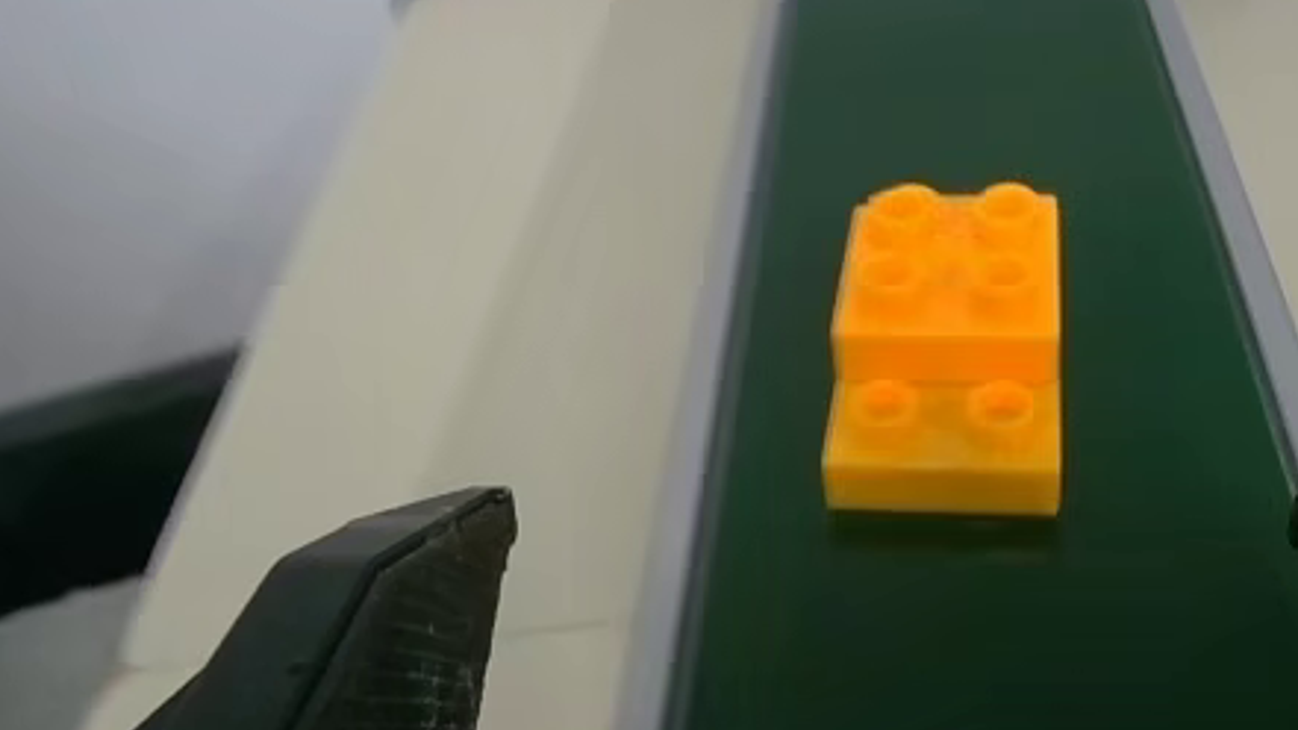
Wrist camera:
width of the block in scene (centimetres) = 2.8
the block depth estimate (centimetres) = 14.5
